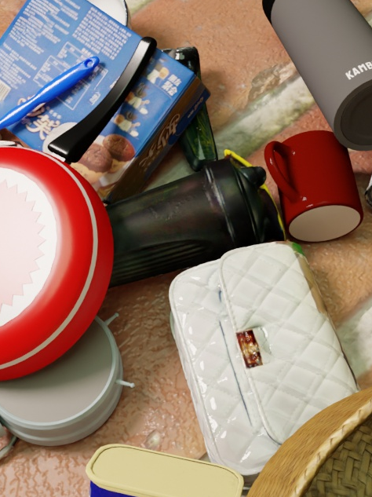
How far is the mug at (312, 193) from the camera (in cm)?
68.1
